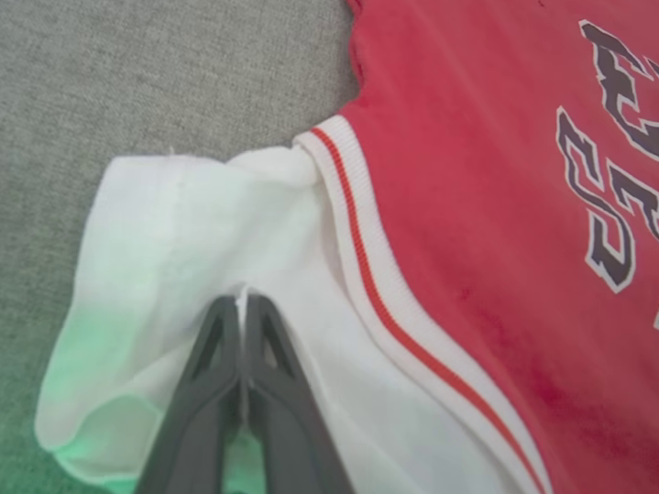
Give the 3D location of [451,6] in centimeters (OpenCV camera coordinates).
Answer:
(4.1, -8.2, 15.9)

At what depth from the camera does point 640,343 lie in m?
0.154

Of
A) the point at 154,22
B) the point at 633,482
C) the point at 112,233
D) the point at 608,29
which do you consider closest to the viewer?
the point at 112,233

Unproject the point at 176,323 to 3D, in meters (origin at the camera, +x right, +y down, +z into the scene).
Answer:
(-0.030, 0.015, 0.086)

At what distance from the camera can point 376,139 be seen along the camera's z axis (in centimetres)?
12.0

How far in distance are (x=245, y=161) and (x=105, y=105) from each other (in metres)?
0.036

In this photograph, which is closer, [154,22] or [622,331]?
[154,22]

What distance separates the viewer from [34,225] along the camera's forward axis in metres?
0.085

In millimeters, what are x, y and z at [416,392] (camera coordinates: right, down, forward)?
(18, 31, 102)

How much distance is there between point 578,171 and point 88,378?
162 mm

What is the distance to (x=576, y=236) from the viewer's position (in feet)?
0.491

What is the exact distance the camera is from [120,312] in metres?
0.081

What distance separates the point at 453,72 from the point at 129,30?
0.094m

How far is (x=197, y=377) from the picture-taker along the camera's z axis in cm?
7.2

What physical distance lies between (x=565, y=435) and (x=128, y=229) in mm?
120

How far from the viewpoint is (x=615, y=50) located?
216 millimetres

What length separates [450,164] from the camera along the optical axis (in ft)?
0.429

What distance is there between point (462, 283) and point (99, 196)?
0.293 ft

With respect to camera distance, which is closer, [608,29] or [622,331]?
[622,331]

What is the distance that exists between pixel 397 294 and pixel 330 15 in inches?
3.53

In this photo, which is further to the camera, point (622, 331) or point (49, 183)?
point (622, 331)

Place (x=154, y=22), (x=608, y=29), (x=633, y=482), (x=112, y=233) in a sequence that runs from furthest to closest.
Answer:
(x=608, y=29) > (x=633, y=482) > (x=154, y=22) > (x=112, y=233)

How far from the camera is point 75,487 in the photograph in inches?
3.14
